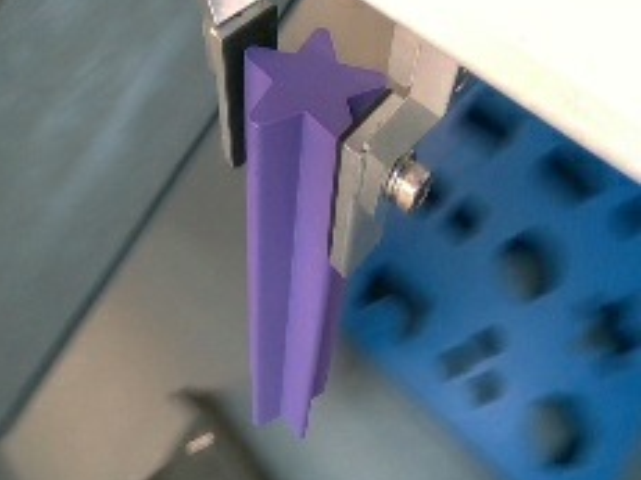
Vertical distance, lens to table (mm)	421
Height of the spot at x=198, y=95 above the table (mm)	22
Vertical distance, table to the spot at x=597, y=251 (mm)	49
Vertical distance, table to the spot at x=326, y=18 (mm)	0
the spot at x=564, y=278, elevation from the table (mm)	49
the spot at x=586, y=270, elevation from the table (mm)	49
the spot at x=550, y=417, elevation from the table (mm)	0
